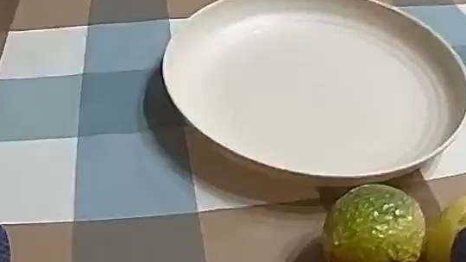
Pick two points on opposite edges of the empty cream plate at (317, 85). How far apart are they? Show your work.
Real span ≈ 19.5 cm
Edge pixels: (168, 41), (459, 125)
Apparent span = √((459 - 168)² + (125 - 41)²) = 303 px
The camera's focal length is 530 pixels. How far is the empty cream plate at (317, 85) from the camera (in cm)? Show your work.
Distance = focal length × real span / apparent span = 530 × 19.5 / 303 = 34.1 cm
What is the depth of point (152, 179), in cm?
28.6
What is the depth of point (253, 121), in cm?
32.2
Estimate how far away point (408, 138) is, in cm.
31.2
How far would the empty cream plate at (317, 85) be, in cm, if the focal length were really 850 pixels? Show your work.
Distance = focal length × real span / apparent span = 850 × 19.5 / 303 = 54.7 cm
